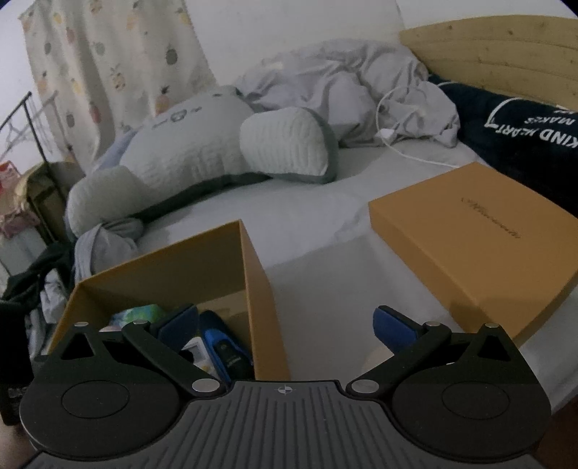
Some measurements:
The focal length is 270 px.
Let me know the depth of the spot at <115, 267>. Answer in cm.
31.9 cm
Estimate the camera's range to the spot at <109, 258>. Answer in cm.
47.6 cm
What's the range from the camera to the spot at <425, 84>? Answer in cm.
68.8 cm
